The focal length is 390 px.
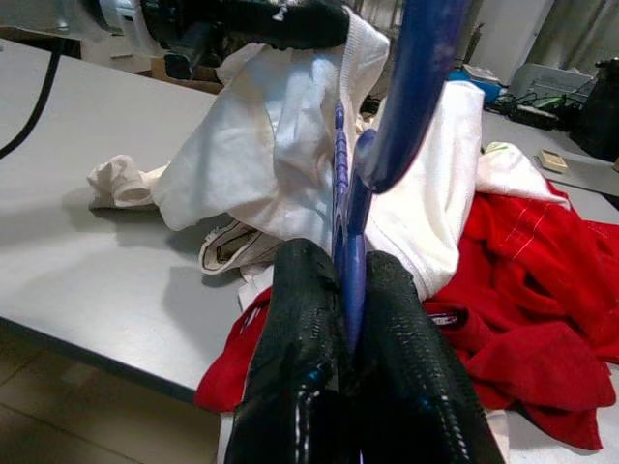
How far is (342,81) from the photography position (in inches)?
9.41

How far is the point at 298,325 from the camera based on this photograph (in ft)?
0.20

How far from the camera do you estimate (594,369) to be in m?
0.27

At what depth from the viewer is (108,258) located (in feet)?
1.08

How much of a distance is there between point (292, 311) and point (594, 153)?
1.24 meters

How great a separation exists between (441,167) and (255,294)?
181 mm

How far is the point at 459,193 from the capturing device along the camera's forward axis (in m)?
0.31

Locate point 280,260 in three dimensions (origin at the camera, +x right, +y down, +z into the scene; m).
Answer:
(-0.006, 0.007, 0.084)

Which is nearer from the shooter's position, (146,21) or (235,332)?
(146,21)

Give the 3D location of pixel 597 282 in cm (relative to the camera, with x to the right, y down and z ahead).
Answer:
(22.4, 4.0, 30.1)

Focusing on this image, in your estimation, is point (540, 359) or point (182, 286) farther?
point (182, 286)

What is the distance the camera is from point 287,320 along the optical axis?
0.07 metres

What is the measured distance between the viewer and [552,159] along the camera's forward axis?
87.0 centimetres

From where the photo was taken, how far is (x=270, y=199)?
280 millimetres

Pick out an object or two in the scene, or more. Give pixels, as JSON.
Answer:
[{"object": "blue wire", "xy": [349, 242]}]

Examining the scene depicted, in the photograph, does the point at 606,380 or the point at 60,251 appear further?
the point at 60,251

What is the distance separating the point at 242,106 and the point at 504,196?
10.17 inches

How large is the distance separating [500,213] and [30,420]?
3.412 ft
